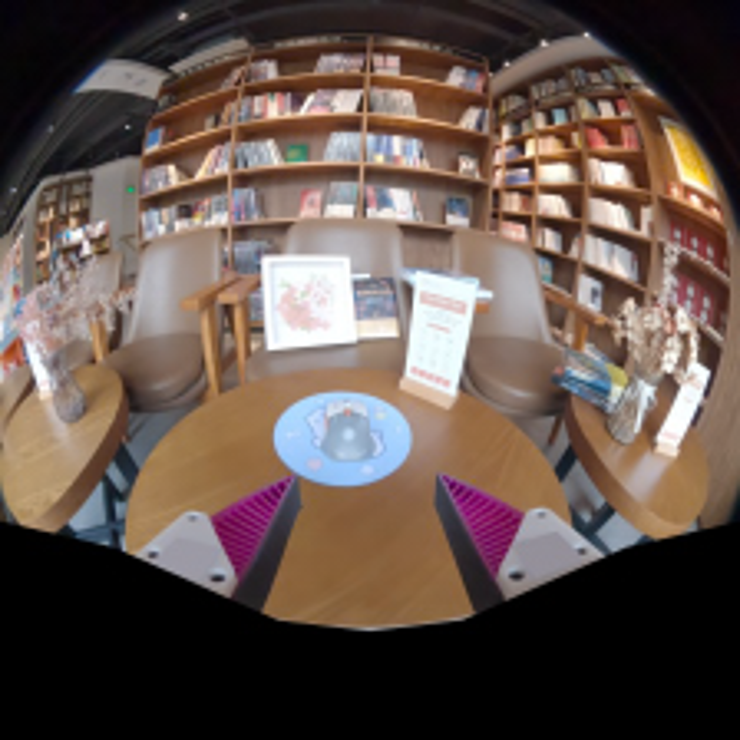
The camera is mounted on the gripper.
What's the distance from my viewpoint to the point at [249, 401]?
46.7 cm
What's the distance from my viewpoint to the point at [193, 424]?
39.8 cm
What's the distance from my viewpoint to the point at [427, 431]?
43.2 cm
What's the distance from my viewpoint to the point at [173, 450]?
34.3 cm
